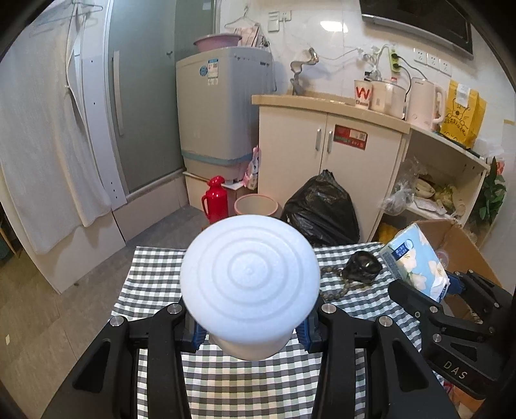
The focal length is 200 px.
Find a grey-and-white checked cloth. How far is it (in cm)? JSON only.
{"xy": [224, 386], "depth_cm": 19.5}
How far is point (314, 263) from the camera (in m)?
0.07
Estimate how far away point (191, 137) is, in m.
1.11
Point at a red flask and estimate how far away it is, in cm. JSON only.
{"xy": [215, 197], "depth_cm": 104.2}
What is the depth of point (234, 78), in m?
0.79
